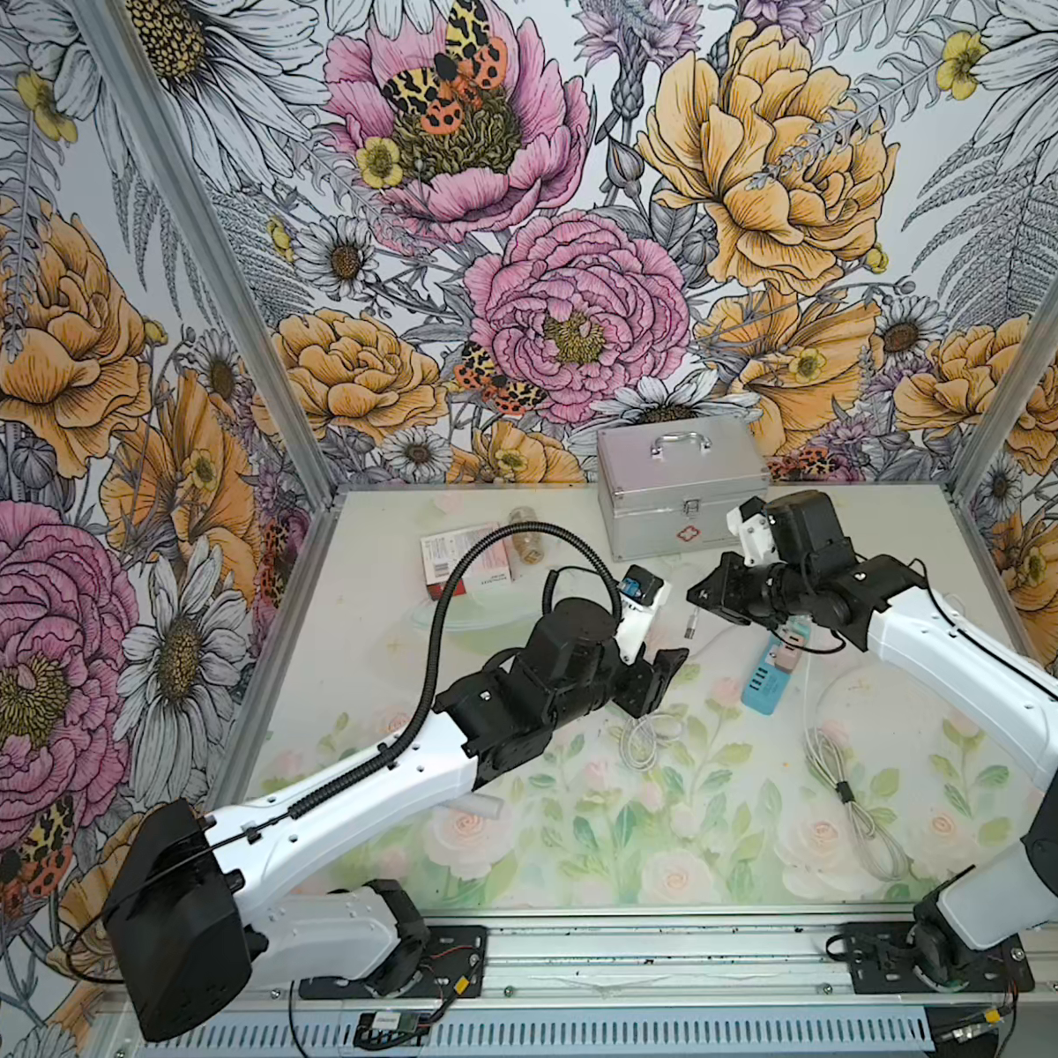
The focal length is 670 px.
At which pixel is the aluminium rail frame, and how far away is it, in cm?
(621, 989), 74.3 cm
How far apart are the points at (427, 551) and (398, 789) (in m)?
0.644
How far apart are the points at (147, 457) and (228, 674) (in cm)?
34.0
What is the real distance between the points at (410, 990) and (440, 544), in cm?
61.6
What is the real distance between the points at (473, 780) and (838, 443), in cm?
92.8
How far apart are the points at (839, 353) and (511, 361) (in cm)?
52.2
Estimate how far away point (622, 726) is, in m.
0.940
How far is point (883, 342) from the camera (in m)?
1.045
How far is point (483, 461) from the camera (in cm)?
124.1
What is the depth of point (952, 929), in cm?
64.4
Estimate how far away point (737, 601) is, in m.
0.738
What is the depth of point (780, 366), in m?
1.080
